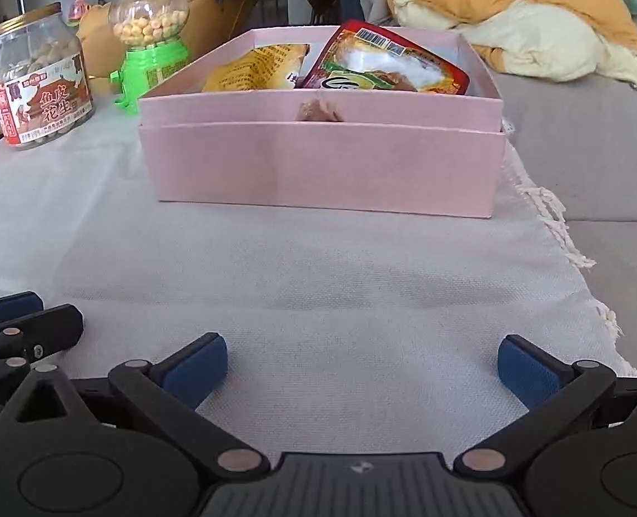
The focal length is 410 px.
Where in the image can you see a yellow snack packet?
x=259, y=74
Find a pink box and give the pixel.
x=320, y=168
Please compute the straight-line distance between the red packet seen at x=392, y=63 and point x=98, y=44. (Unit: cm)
160.7
